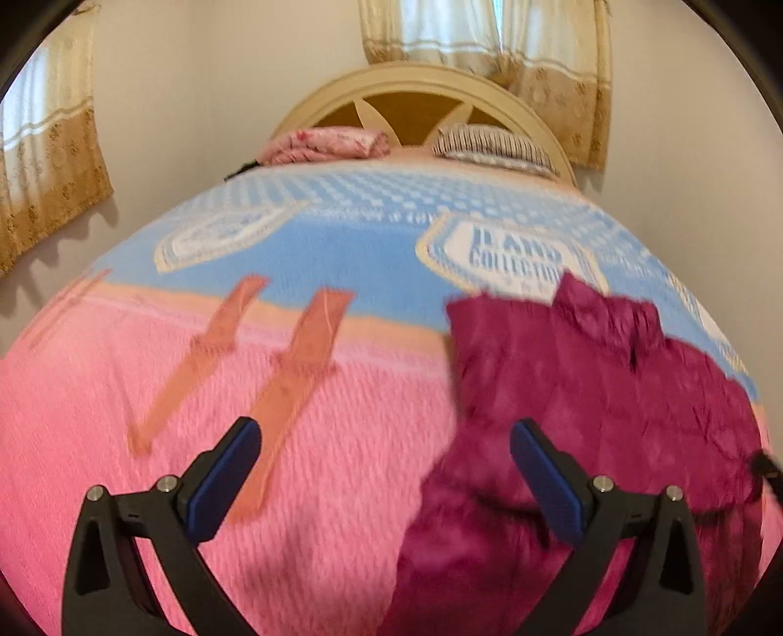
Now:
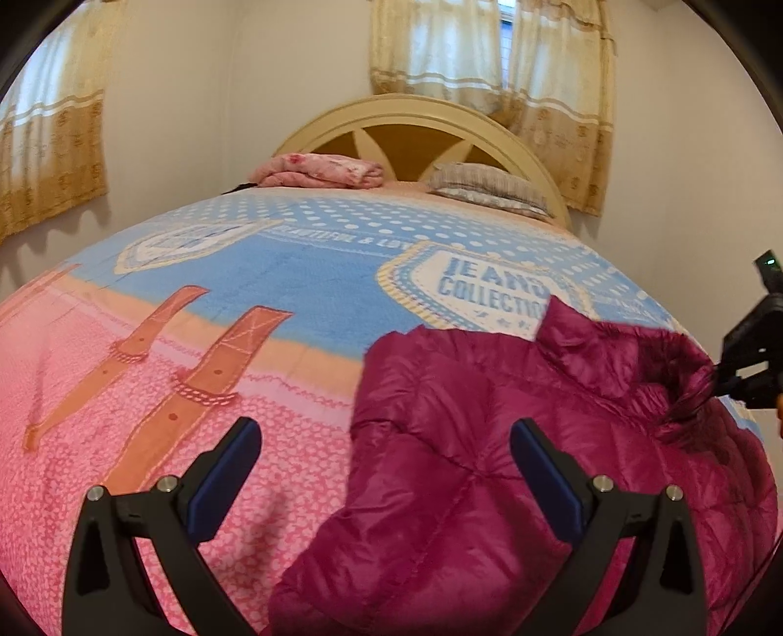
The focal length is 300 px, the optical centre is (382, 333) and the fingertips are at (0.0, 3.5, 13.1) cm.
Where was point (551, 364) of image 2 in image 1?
[568, 323]
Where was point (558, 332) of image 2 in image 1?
[572, 298]
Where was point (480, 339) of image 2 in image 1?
[516, 306]
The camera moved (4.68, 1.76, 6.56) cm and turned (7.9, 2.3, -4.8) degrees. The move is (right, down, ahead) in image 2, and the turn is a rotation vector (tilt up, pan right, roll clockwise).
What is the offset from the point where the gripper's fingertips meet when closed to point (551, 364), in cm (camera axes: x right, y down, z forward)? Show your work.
In image 1: (568, 323)
Lens distortion: too large to triangulate
Depth ≈ 23.2 cm
Right of the camera ≈ 14.8 cm
Down from the camera ≈ 2.7 cm
From the fingertips = (right, down, depth) − fingertips = (14.8, 2.7, 23.2) − (0.0, 3.5, 13.1) = (14.8, -0.8, 10.1) cm
Would closing now pinch that exact spot? no
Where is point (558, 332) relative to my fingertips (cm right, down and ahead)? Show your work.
In image 1: (572, 298)
Lens distortion: too large to triangulate
Depth ≈ 24.7 cm
Right of the camera ≈ 16.5 cm
Down from the camera ≈ -0.1 cm
From the fingertips = (right, down, depth) − fingertips = (16.5, -0.1, 24.7) − (0.0, 3.5, 13.1) = (16.5, -3.6, 11.6) cm
Would closing now pinch that exact spot? no
